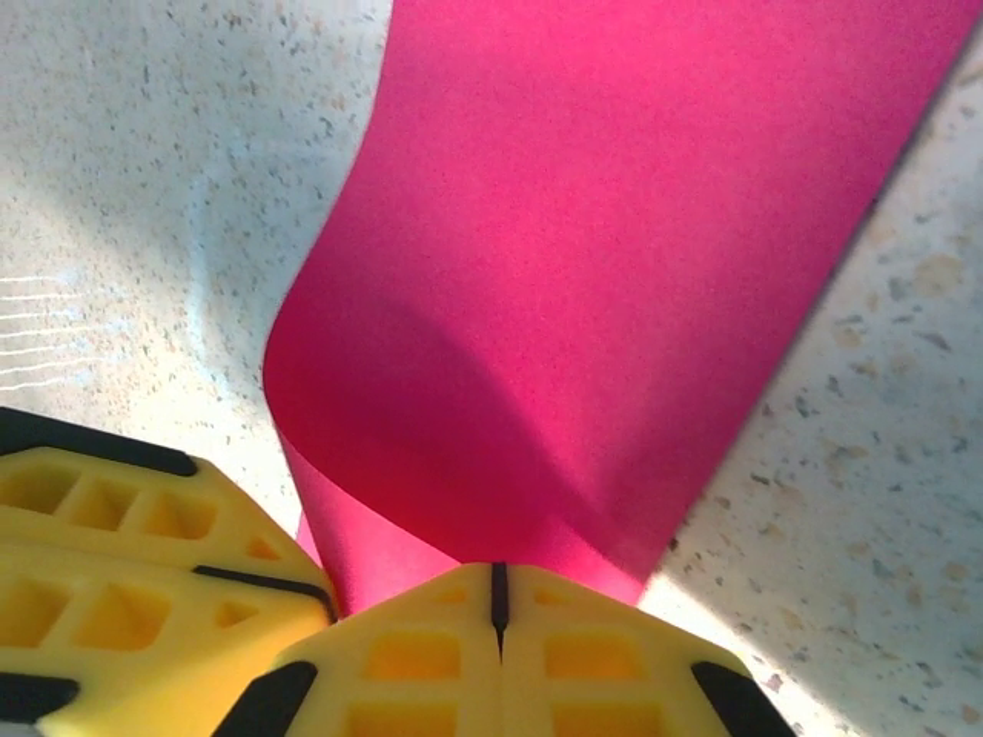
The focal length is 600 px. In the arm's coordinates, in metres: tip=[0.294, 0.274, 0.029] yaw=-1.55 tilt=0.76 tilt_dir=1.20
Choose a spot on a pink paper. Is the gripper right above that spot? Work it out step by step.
Pink paper: at (599, 211)
Where the gripper would land: (568, 555)
Error right in the image ~ 0.004 m
Error up in the image ~ 0.059 m
Image right, in the arm's axes = (cos(yaw), sin(yaw)) = (cos(-1.55), sin(-1.55)) = (0.021, -1.000)
Image up, in the arm's axes = (-sin(yaw), cos(yaw)) = (1.000, 0.021)
Move = error right * image right + error up * image up = 0.004 * (0.021, -1.000) + 0.059 * (1.000, 0.021) = (0.059, -0.003) m
Target = tip + move = (0.294, 0.274) + (0.059, -0.003) = (0.353, 0.271) m
Distance to move = sqrt(0.059**2 + (-0.003)**2) = 0.059 m
Lined up (within 0.02 m)? 0.059 >= 0.02, so no
